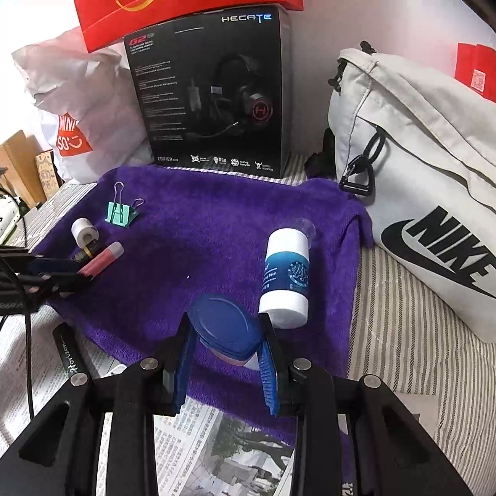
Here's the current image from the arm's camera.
Find the true width of the blue-lidded small jar. Use mm.
About 24 mm.
Give me the range from the camera to the tube. Use mm.
About 162 mm.
